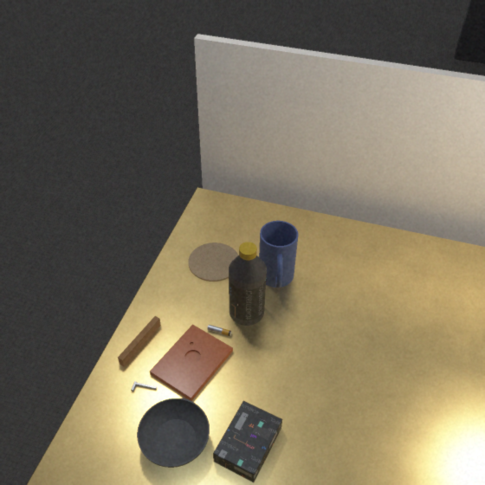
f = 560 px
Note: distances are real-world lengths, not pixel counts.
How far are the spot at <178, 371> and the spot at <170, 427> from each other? 10.0 cm
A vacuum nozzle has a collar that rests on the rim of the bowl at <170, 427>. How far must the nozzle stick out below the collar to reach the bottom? 2.6 cm
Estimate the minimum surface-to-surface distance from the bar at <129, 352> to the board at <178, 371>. 4.7 cm
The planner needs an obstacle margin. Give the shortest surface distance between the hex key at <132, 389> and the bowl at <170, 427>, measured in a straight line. 4.8 cm
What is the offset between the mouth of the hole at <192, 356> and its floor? 0.4 cm
